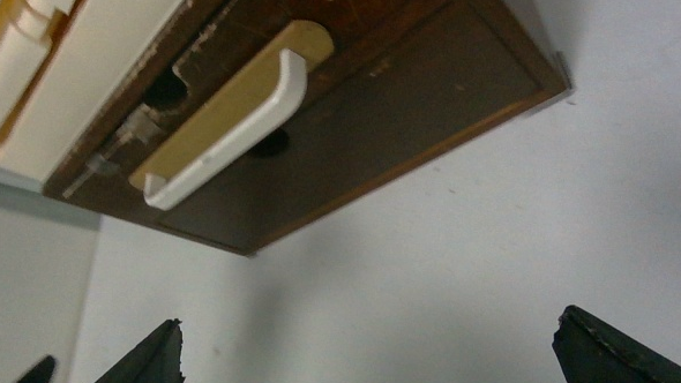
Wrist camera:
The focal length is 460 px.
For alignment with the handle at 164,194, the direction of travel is left.
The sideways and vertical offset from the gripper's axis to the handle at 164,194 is 111 mm to the left and 74 mm down.
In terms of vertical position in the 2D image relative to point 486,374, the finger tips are further up.
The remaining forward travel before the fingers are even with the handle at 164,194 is 208 mm.
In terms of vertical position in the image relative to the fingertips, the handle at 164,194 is further up.
